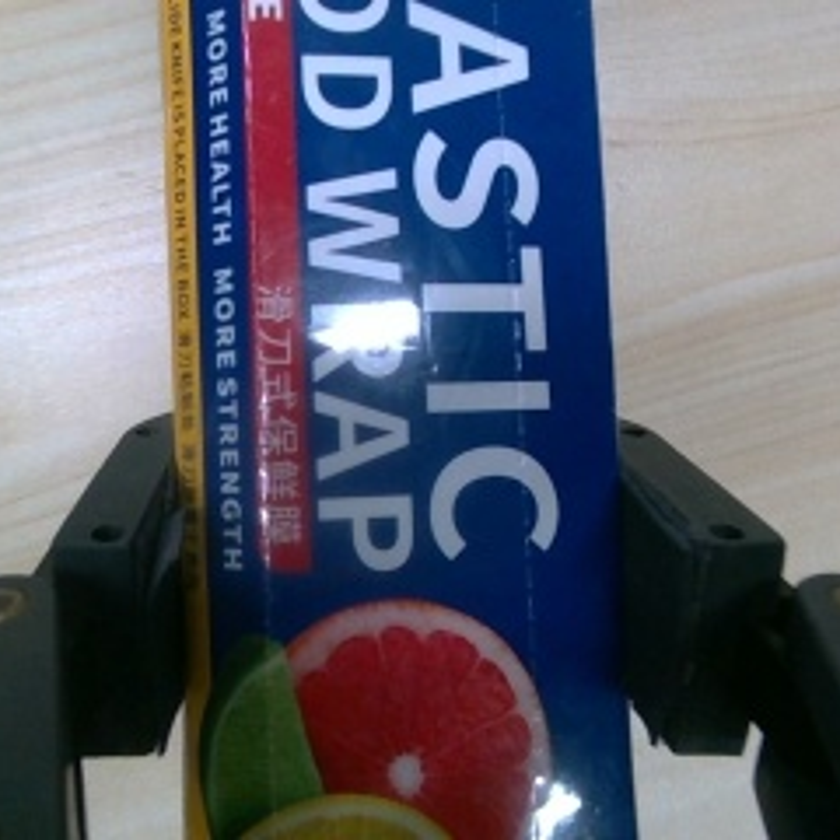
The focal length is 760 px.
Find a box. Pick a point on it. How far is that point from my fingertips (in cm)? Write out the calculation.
Where the fingertips would meet: pixel (376, 470), depth: about 11.4 cm
Box: pixel (397, 397), depth: about 8.1 cm
Forward = object depth - fingertip depth = 8.1 - 11.4 = -3.3 cm
Right of the fingertips: about -0.1 cm
Down from the fingertips: about -1.0 cm
Distance = sqrt(forward^2 + right^2 + down^2) = sqrt((-3.3)^2 + (-0.1)^2 + (-1.0)^2) = 3.4 cm
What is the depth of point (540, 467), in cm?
8.2
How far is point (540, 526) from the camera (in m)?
0.081
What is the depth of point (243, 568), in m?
0.078
